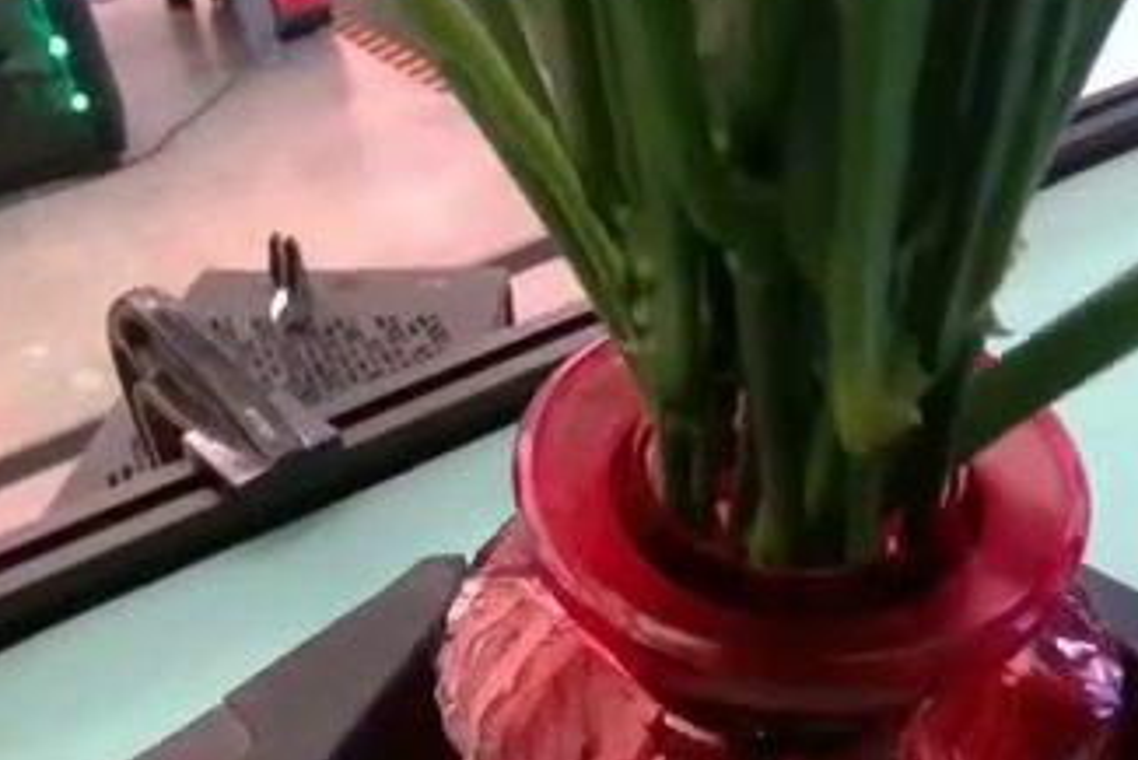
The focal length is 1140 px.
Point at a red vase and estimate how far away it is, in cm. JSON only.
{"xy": [768, 698], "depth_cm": 7.0}
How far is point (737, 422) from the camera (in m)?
0.07
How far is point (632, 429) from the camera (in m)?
0.09
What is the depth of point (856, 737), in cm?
7.2
